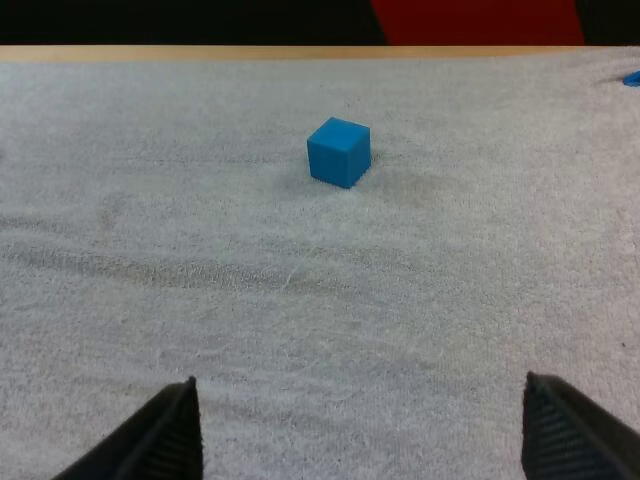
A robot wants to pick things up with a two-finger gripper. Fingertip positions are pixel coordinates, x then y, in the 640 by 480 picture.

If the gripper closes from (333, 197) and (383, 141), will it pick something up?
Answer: Yes

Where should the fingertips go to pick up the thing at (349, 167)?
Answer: [[312, 185], [382, 147]]

